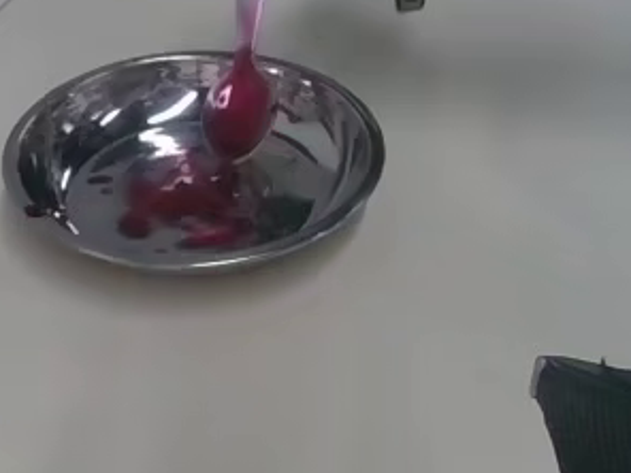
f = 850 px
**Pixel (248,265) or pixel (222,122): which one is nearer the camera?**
Pixel (248,265)

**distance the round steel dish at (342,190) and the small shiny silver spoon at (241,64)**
Approx. 61 mm

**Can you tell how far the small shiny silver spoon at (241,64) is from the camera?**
Approx. 318 mm

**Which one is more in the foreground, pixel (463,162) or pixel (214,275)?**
Pixel (214,275)

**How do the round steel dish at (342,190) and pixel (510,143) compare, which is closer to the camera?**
The round steel dish at (342,190)

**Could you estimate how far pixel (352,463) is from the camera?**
Approx. 232 mm

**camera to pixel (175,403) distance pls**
Approx. 244 mm

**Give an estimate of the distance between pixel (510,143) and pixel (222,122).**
Approx. 118 mm

